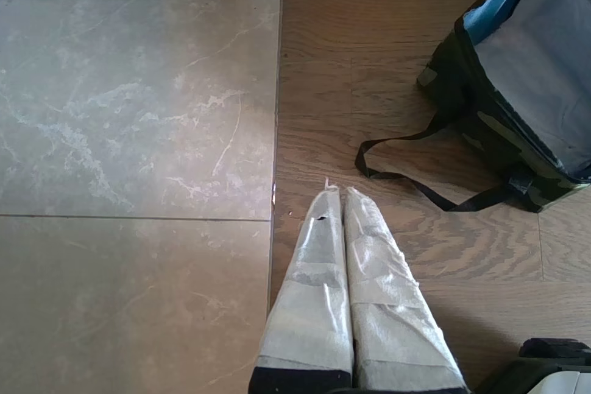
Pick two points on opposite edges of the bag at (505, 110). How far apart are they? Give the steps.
True size ~ 26.8 cm
Edge pixels: (447, 36), (571, 193)
Apparent size = sqrt((571 - 447)**2 + (193 - 36)**2) = 200 px
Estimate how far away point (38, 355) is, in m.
0.64
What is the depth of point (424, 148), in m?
0.68
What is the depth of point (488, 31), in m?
0.66
